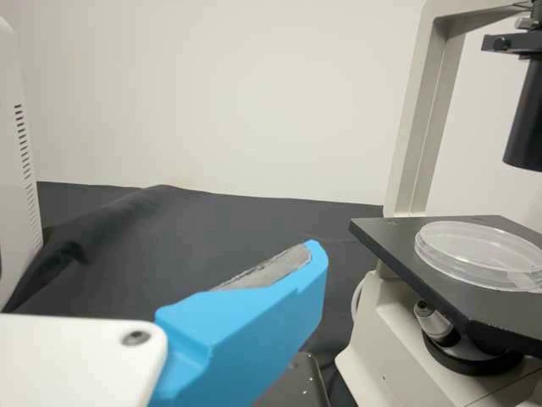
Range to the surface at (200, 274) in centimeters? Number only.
60.2
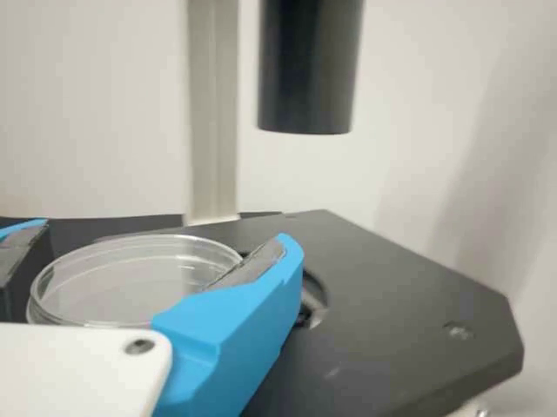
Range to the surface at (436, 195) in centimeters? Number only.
32.4
